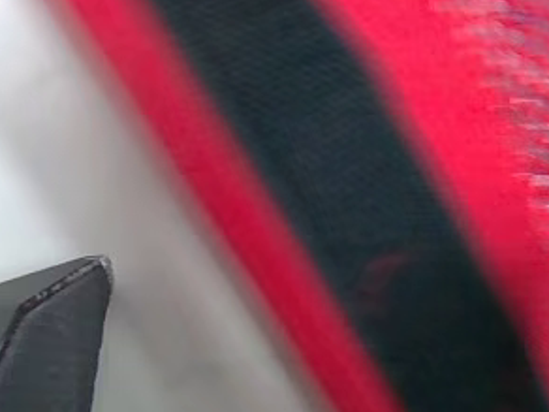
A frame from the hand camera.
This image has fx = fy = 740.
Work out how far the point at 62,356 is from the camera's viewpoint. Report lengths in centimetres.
8.4 cm
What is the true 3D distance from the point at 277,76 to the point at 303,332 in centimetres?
3.4 cm
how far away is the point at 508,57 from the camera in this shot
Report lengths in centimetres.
11.5 cm
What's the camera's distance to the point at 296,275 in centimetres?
9.6 cm
